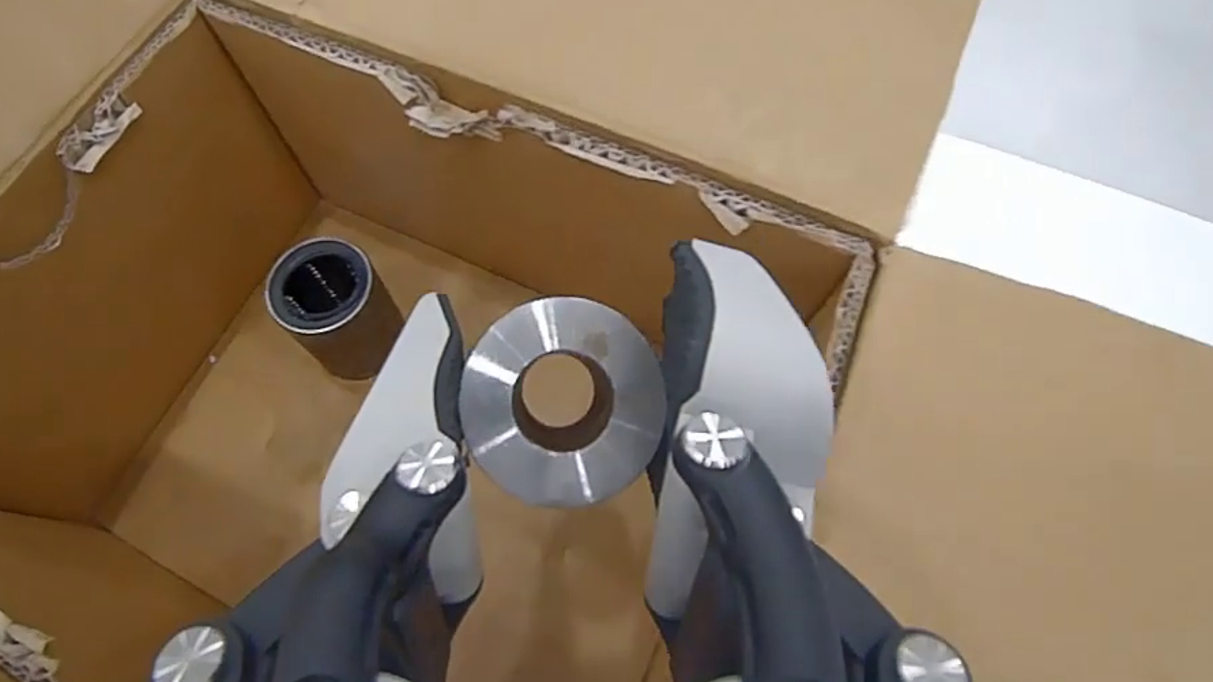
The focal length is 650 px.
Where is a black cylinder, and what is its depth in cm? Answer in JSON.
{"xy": [345, 319], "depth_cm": 29.6}
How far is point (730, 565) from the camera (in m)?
0.077
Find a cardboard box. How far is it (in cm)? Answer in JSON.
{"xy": [515, 49], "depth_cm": 24.1}
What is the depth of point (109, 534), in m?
0.319
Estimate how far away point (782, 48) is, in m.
0.229
